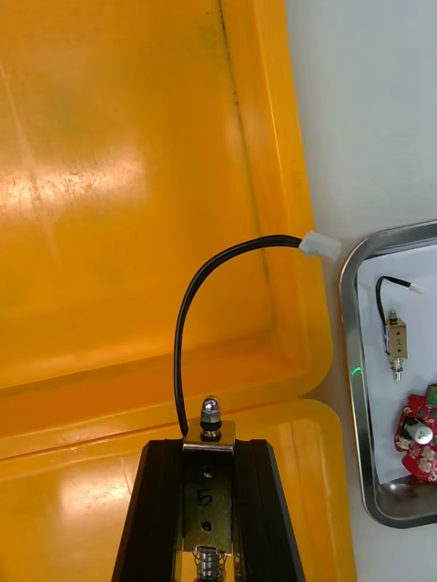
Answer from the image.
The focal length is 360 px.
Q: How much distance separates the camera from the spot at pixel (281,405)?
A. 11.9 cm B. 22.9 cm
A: B. 22.9 cm
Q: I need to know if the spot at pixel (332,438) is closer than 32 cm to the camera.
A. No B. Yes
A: B. Yes
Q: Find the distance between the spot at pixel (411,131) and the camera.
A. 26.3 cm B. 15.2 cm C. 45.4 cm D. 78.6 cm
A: A. 26.3 cm
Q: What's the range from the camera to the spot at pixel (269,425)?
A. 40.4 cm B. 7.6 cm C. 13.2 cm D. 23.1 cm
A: D. 23.1 cm
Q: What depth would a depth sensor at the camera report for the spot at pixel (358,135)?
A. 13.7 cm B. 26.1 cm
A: B. 26.1 cm
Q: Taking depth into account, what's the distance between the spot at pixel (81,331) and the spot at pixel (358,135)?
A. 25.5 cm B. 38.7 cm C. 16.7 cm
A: A. 25.5 cm
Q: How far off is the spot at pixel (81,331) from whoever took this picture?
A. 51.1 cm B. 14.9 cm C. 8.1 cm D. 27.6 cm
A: D. 27.6 cm
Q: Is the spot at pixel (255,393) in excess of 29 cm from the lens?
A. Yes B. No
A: B. No
